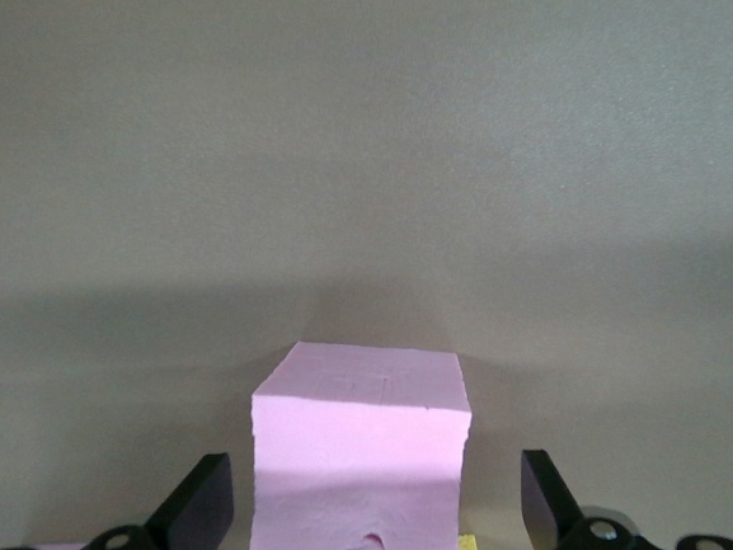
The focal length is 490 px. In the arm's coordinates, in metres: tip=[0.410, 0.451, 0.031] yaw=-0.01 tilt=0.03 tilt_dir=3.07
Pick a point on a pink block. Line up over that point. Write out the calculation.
Pink block: at (361, 476)
Where the gripper would land: (377, 460)
Gap right in the image ≈ -0.002 m
Gap up in the image ≈ 0.009 m (measured in the arm's xy plane; from this camera angle, the point appears below the landing spot)
Image right, in the arm's axes = (cos(yaw), sin(yaw)) = (cos(-0.01), sin(-0.01)) = (1.000, -0.010)
Image up, in the arm's axes = (-sin(yaw), cos(yaw)) = (0.010, 1.000)
Move = gap right × image right + gap up × image up = -0.002 × (1.000, -0.010) + 0.009 × (0.010, 1.000) = (-0.002, 0.009) m
New position = tip + move = (0.410, 0.451) + (-0.002, 0.009) = (0.408, 0.460) m
Distance to move = √((-0.002)² + 0.009²) = 0.009 m
Already lined up (within 0.02 m)? 0.009 < 0.02, so yes
